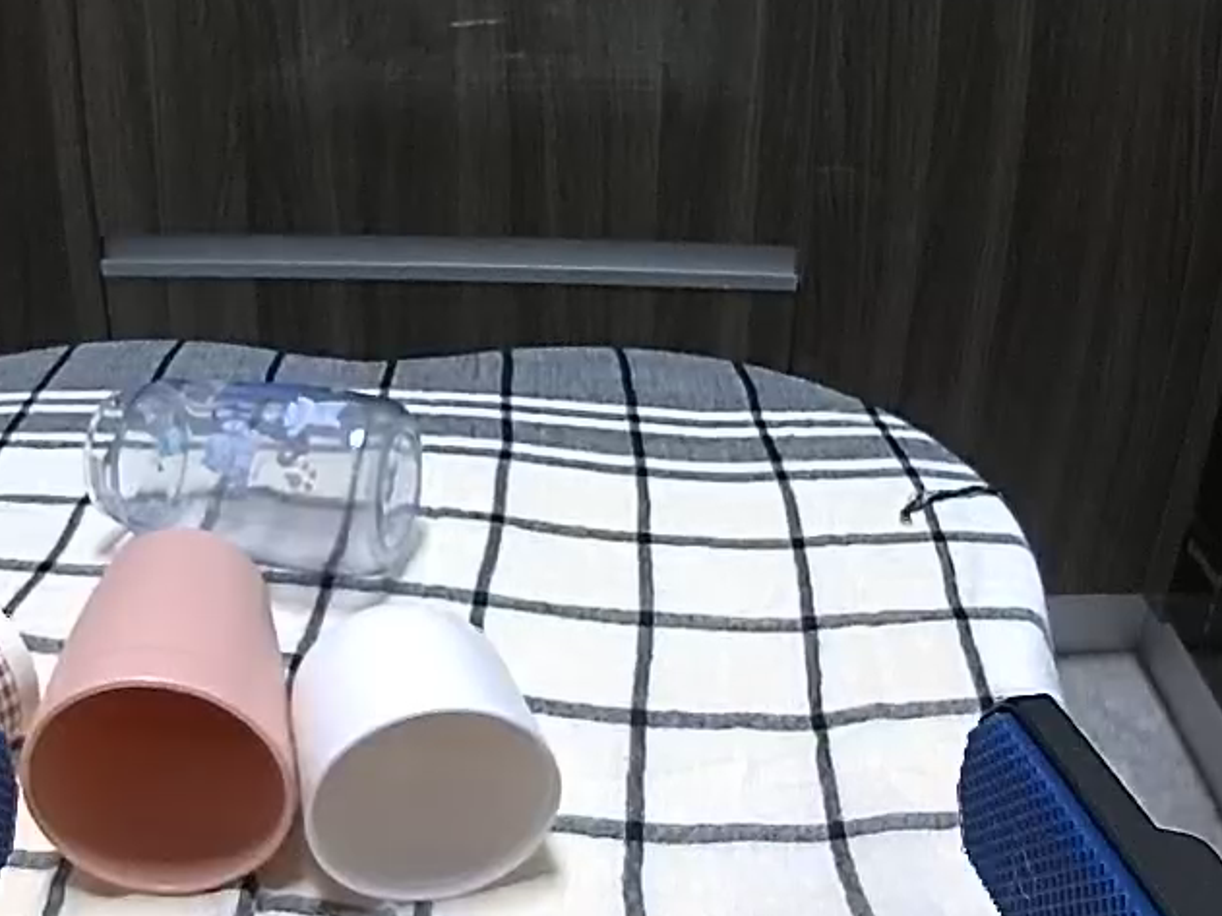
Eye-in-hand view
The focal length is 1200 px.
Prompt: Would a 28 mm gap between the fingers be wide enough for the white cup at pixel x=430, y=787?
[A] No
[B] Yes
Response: A

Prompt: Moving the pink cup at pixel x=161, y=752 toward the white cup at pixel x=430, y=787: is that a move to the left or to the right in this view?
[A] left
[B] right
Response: B

